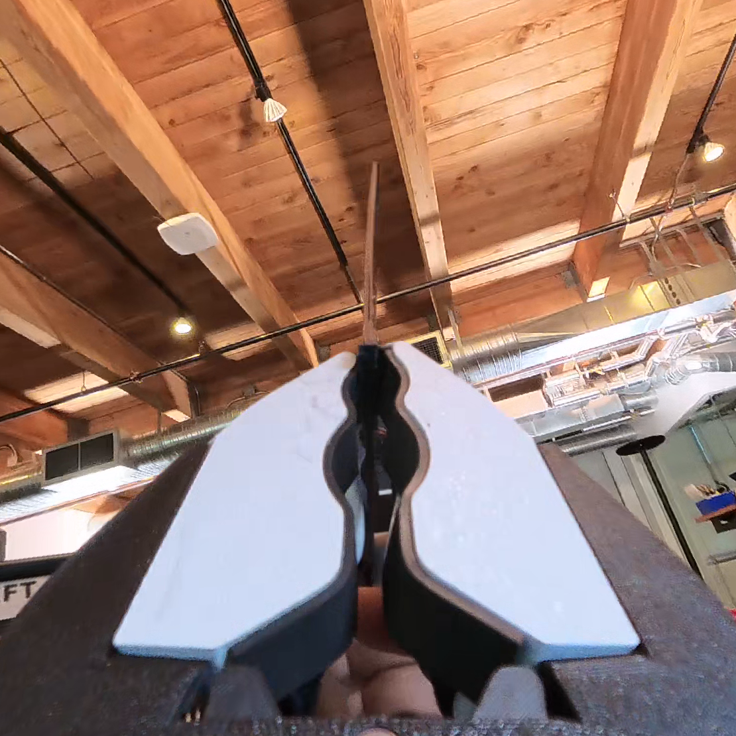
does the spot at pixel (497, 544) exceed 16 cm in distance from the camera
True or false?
False.
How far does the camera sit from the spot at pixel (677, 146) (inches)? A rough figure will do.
144
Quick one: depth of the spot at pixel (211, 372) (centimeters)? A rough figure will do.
484
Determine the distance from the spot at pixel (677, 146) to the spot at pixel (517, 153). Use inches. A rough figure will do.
47
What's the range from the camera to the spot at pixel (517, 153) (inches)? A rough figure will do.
135
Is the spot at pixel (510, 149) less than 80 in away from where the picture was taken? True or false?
False.
